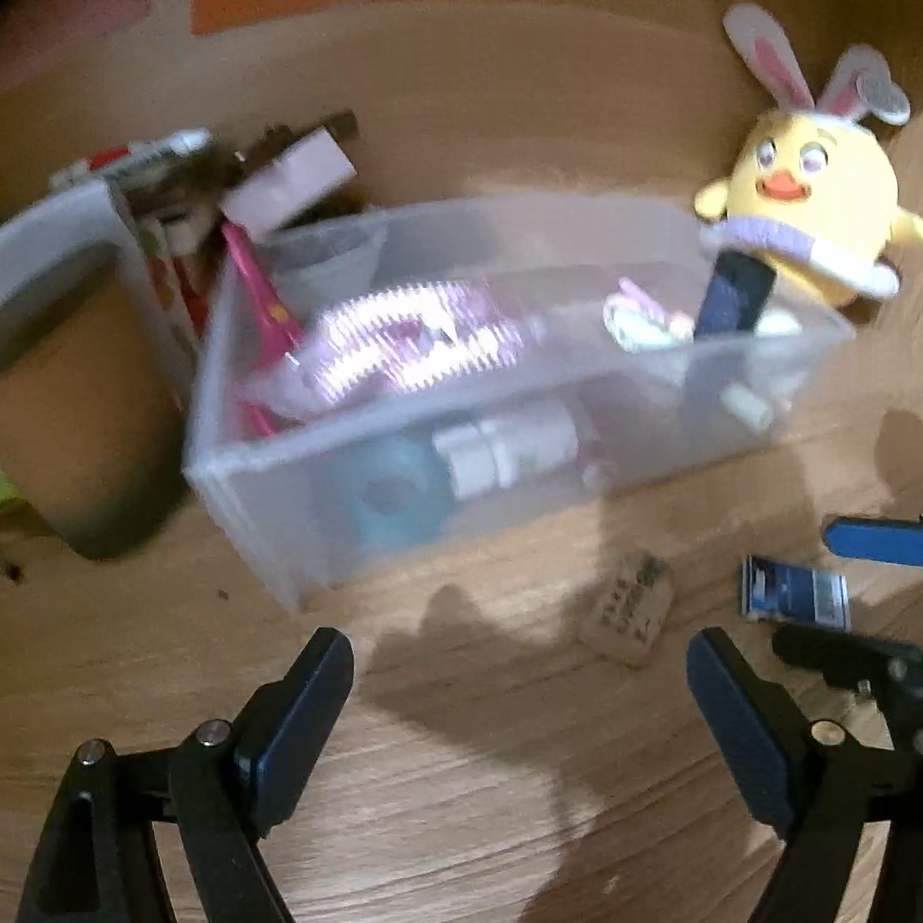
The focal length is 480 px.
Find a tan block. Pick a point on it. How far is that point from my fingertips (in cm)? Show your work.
Where the fingertips would meet: at (519, 632), depth ≈ 13.1 cm
Tan block: at (631, 611), depth ≈ 15.4 cm
Forward = object depth - fingertip depth = 15.4 - 13.1 = 2.3 cm
Right of the fingertips ≈ 3.7 cm
Down from the fingertips ≈ 0.0 cm
Total distance = sqrt(forward^2 + right^2 + down^2) = sqrt(2.3^2 + 3.7^2 + 0.0^2) = 4.4 cm
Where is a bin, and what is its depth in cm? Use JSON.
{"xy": [271, 517], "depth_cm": 11.8}
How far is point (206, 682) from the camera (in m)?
0.136
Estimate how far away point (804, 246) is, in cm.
25.1
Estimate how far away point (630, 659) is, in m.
0.147
